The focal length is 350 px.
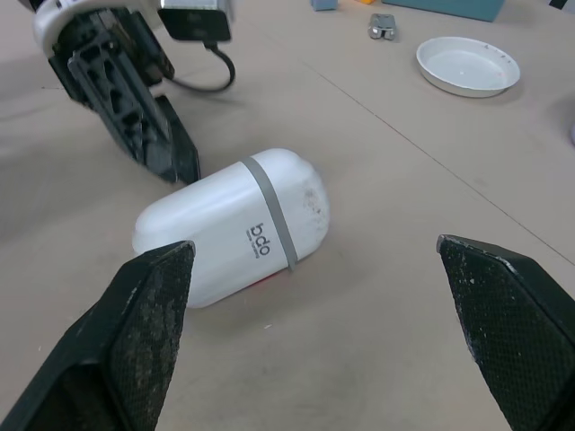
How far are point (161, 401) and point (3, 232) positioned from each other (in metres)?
0.233

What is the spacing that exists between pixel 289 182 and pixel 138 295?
0.438ft

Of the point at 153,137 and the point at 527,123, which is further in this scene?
the point at 527,123

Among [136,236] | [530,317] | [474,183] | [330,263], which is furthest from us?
[474,183]

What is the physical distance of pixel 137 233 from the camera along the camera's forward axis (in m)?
0.182

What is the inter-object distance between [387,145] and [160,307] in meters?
0.273

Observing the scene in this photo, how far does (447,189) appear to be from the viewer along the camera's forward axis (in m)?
0.273

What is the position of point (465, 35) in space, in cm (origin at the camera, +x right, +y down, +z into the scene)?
(23.3, -23.9, 45.8)

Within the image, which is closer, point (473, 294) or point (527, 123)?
point (473, 294)

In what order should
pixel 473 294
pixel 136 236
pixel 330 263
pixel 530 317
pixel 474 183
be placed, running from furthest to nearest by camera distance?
pixel 474 183
pixel 330 263
pixel 136 236
pixel 473 294
pixel 530 317

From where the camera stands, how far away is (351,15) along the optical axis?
1.559 feet

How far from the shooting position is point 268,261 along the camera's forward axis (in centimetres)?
19.9

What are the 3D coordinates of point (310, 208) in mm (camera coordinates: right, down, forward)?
(12, -4, 199)

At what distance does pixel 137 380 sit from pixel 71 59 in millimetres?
184

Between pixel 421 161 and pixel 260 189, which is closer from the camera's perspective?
pixel 260 189

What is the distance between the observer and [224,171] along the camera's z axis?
19.5cm

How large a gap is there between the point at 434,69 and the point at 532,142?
0.446ft

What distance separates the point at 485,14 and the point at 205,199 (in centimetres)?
51.0

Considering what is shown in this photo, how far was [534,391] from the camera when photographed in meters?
0.063

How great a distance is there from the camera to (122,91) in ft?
0.611

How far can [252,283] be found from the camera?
21.6 cm

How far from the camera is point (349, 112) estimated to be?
0.341 meters

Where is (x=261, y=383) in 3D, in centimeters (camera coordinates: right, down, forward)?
(-1.4, 8.5, 17.8)
